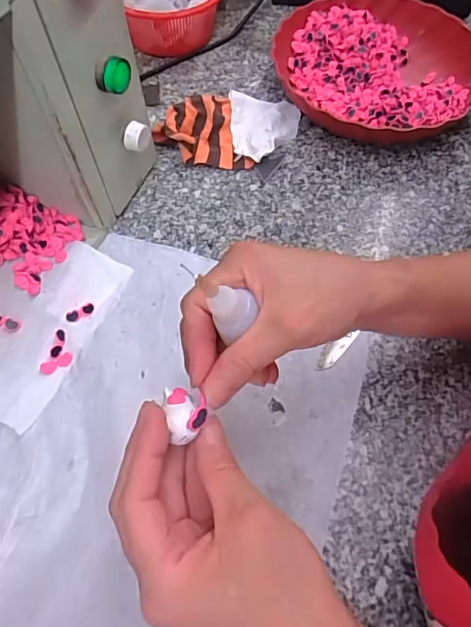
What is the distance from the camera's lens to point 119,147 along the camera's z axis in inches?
17.82

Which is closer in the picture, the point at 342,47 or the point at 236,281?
the point at 236,281

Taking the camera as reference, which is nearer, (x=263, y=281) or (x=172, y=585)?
(x=172, y=585)

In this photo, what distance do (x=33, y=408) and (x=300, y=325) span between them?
0.832 feet

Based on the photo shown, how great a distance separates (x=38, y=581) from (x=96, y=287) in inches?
8.54

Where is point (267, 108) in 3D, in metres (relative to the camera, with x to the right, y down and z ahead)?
(0.036, -0.239, 0.563)

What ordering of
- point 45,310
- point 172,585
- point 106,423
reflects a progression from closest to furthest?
1. point 172,585
2. point 106,423
3. point 45,310

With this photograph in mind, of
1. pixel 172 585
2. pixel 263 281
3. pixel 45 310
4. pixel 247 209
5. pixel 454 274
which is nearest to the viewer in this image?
pixel 172 585

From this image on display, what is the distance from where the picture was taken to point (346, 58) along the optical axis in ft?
1.911

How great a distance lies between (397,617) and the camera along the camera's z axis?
0.346 metres

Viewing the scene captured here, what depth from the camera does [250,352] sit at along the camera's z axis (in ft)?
0.845

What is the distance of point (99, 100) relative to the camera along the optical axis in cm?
39.9

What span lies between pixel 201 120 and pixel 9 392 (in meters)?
0.344

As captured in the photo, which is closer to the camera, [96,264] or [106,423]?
[106,423]

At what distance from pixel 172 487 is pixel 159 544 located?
1.71 inches

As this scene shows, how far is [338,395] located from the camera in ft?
1.353

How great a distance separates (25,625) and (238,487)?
7.89 inches

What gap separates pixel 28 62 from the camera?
31.7cm

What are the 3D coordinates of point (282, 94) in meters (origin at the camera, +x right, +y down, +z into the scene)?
(0.056, -0.262, 0.578)

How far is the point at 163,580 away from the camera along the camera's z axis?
22.2cm

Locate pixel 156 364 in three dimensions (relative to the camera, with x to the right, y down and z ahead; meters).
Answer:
(-0.063, 0.039, 0.424)

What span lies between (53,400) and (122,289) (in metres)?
0.106

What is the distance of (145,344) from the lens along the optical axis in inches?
17.09
